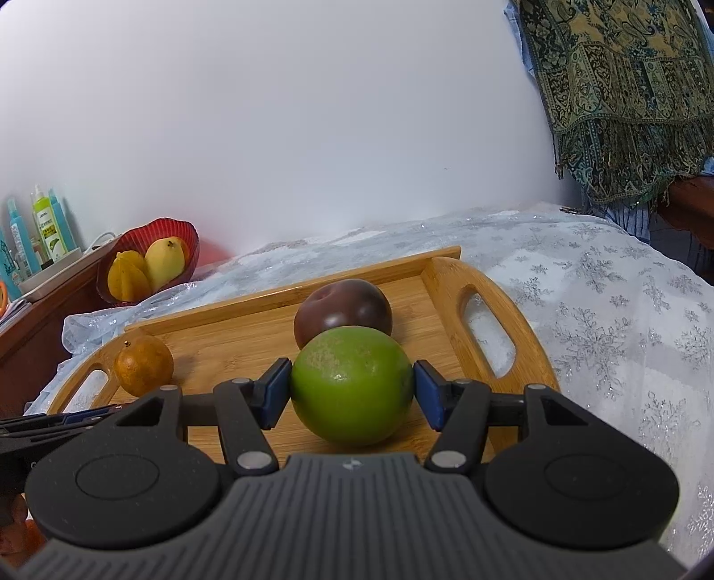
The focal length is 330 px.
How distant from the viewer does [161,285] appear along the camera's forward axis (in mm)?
476

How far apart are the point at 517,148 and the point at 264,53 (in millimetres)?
513

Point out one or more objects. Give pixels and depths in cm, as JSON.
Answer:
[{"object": "green fruit", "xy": [352, 386], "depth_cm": 11.4}, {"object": "dark purple fruit", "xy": [342, 308], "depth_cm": 19.9}]

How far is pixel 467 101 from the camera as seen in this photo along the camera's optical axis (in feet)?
1.703

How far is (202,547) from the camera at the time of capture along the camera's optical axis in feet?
0.108

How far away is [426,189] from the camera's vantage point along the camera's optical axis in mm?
598

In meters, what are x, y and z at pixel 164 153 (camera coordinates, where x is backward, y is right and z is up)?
(-0.574, -0.393, 0.275)

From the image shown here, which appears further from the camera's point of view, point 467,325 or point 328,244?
point 328,244

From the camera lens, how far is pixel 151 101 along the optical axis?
52.2cm

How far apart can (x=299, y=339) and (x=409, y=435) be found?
0.097m

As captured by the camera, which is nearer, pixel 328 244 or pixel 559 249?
pixel 559 249

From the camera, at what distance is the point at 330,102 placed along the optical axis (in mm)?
535

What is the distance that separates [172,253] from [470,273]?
450 millimetres

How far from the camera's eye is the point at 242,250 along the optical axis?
665 mm

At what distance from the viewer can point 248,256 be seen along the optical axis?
57.7cm

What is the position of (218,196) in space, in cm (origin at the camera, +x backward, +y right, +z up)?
(-61.5, -27.1, 17.8)

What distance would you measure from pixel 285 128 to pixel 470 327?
1.665ft

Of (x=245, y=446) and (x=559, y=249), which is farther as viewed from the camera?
(x=559, y=249)
